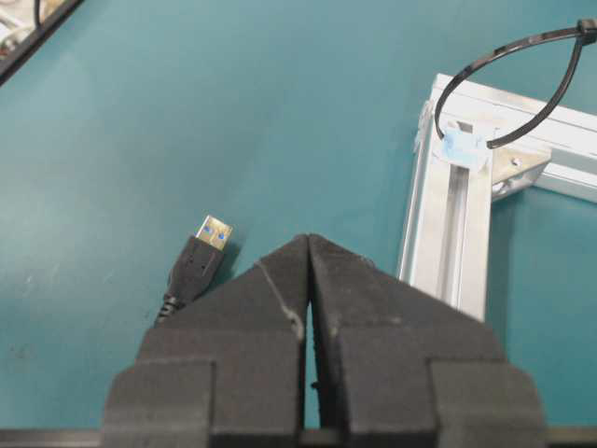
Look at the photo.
**Question:** Please tell me whether the plug @ 201,262 or the spot at pixel 413,359 is farther from the camera.
**Answer:** The plug @ 201,262

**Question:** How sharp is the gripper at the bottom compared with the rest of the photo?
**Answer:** Somewhat blurry

**Question:** Can you tell how far the spot at pixel 71,315 is from the camera?
**Answer:** 22.5 centimetres

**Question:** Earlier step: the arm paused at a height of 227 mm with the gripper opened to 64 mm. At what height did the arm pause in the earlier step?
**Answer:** The arm paused at a height of 227 mm.

**Question:** Is the spot at pixel 16,368 nearer the camera than the spot at pixel 231,191 is?
**Answer:** Yes

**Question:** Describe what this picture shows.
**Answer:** A dark gripper reaches over a teal surface with a black USB cable lying on it and a silver metal frame with a black cable tie on the right.

**Question:** Tell me how far into the scene the spot at pixel 47,189 sits, measured from the camera.
**Answer:** 25.7 centimetres

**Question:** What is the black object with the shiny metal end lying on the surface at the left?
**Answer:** It is a USB connector on the end of a cable.

